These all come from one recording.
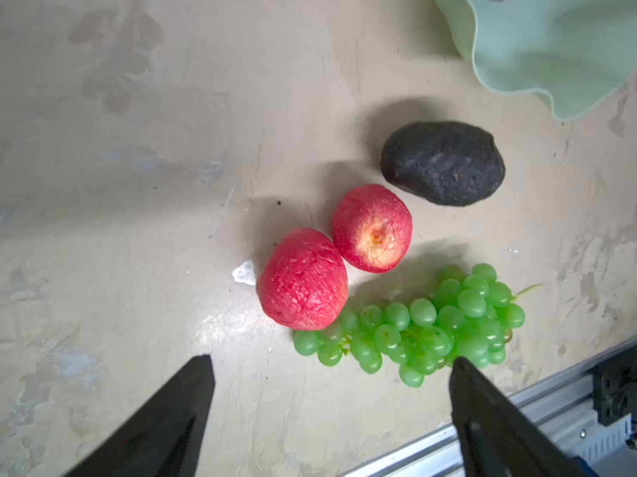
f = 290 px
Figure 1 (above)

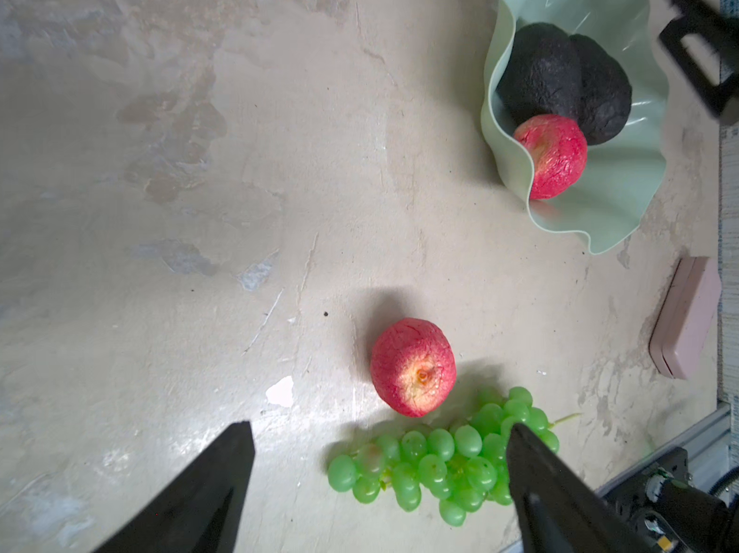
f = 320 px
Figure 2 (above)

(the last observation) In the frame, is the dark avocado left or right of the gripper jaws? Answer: Right.
